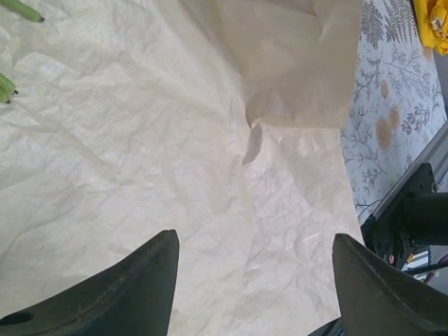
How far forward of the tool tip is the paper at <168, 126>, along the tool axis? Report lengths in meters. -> about 0.110 m
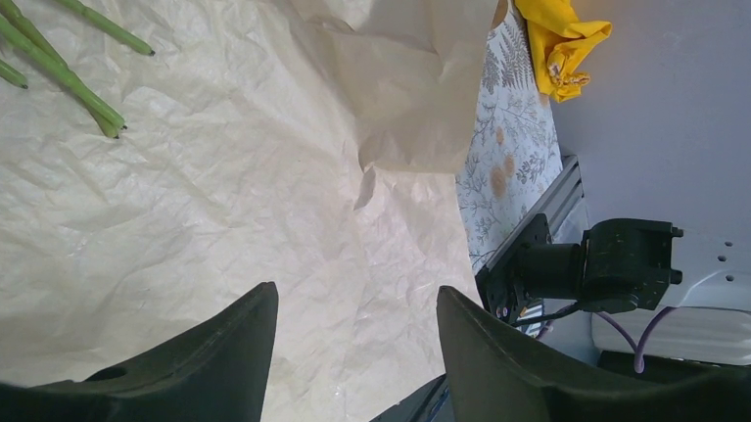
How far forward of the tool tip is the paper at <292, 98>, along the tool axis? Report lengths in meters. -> about 0.148 m
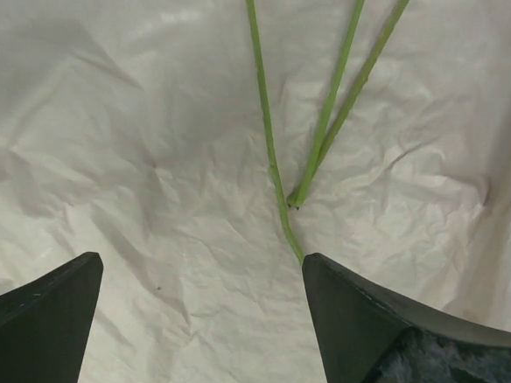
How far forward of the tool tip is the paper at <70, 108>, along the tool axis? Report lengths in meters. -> about 0.127 m
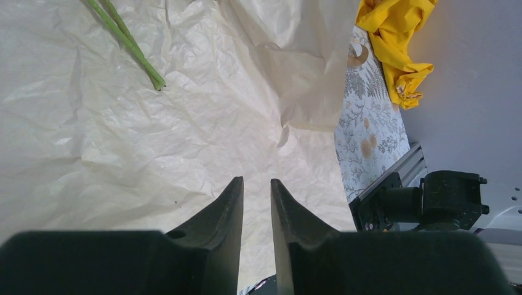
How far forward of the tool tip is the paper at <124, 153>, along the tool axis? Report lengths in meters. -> about 0.052 m
